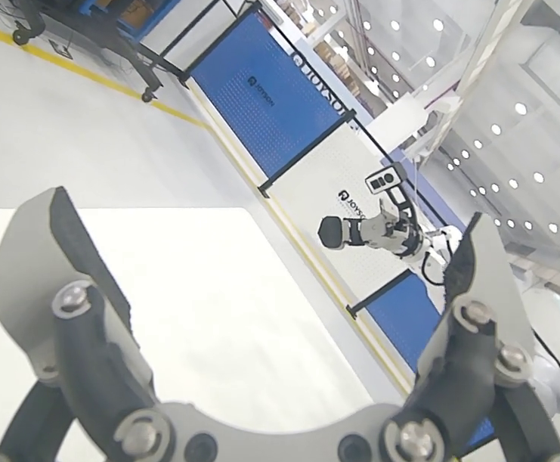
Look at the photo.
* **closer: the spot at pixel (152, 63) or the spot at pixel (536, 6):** spot at pixel (152, 63)
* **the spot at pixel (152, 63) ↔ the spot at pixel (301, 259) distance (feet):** 7
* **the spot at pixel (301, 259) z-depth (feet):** 11
